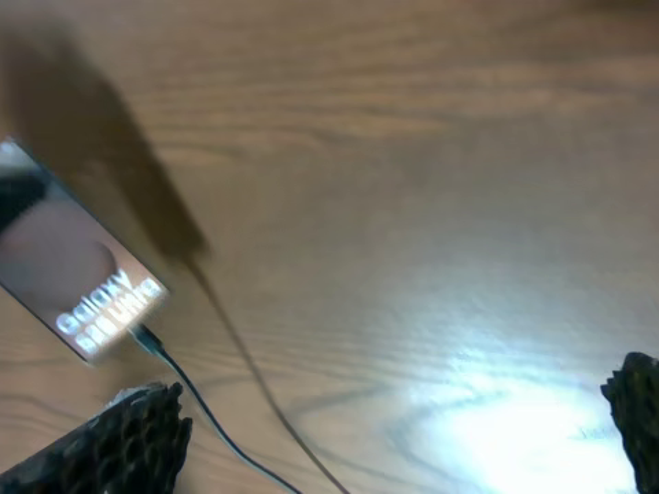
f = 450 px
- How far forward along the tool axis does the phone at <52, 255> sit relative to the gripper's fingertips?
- About 8.4 in.
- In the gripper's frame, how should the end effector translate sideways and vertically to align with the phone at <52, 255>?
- 9.4 in to the left, 2.7 in down.
